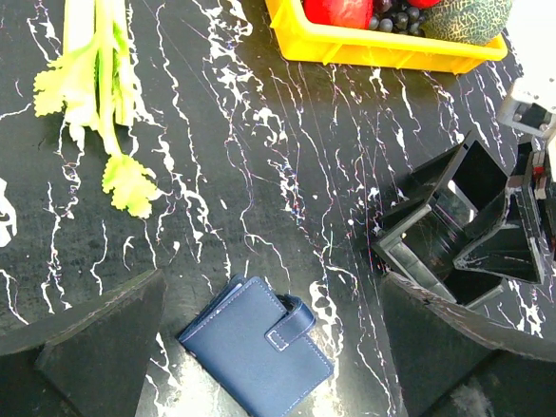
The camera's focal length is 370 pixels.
1. Are my finger tips less than 8.7 cm off from the card holder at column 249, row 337? Answer yes or no.
no
